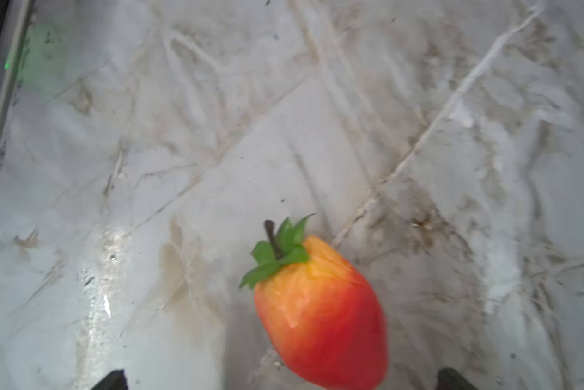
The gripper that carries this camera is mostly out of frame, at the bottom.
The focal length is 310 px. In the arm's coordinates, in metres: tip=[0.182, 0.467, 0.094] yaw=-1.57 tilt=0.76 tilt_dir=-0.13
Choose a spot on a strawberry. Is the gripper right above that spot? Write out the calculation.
Strawberry: pixel (319, 308)
Spot straight below the gripper: (262, 352)
Error right in the picture ~ 0.018 m
Error up in the picture ~ 0.021 m
Picture right, in the arm's axes = (cos(yaw), sin(yaw)) = (cos(-1.57), sin(-1.57)) = (0.001, -1.000)
Picture up, in the arm's axes = (-sin(yaw), cos(yaw)) = (1.000, 0.001)
Move = error right * picture right + error up * picture up = 0.018 * (0.001, -1.000) + 0.021 * (1.000, 0.001) = (0.021, -0.018) m
New position = tip + move = (0.182, 0.467) + (0.021, -0.018) = (0.203, 0.449) m
Distance to move = sqrt(0.021**2 + (-0.018)**2) = 0.028 m
Lined up (within 0.02 m)? 0.028 >= 0.02, so no
